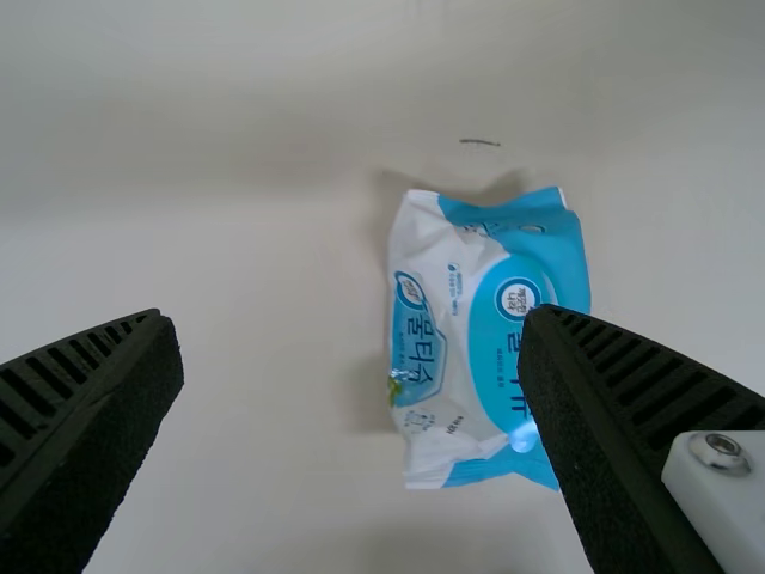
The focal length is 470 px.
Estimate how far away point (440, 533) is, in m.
0.25
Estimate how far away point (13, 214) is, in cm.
20.9
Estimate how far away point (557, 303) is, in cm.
20.4
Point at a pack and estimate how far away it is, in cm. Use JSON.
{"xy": [478, 346], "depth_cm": 19.9}
